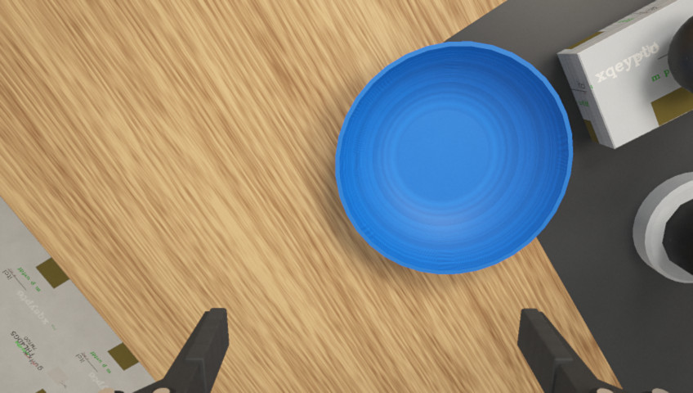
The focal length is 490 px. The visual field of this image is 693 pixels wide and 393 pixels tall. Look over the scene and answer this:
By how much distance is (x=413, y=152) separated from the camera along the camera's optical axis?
38.7 cm

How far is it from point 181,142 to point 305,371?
0.751 feet

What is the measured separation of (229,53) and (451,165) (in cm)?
19.0

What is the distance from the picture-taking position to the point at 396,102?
369 millimetres

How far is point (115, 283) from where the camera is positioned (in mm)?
421

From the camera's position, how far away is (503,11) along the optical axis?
36.2cm

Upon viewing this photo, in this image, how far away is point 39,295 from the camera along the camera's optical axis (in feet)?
3.698

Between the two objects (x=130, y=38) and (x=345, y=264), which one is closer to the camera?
(x=130, y=38)

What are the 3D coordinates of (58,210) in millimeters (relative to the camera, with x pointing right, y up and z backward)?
(-235, -11, -403)

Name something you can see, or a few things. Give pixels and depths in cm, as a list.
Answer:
- bowl [453,157]: 38.8 cm
- box [628,74]: 34.1 cm

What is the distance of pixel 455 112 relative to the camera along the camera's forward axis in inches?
14.89

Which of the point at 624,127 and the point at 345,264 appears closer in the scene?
the point at 624,127

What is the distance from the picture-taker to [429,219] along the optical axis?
39.8cm

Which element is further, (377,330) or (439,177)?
(377,330)

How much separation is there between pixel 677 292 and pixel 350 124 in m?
0.323

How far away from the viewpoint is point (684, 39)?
30.4 cm

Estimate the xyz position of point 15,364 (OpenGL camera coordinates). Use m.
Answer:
(-0.790, -0.400, -1.178)

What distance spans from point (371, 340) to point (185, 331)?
164 millimetres
